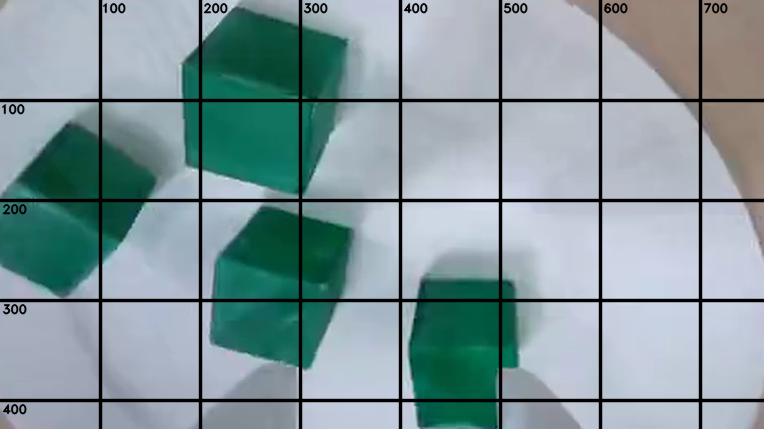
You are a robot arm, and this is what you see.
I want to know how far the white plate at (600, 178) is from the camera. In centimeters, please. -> It's about 13.6 centimeters away.
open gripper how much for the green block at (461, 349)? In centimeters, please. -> roughly 1.7 centimeters
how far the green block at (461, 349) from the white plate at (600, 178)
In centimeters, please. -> 3.4 centimeters
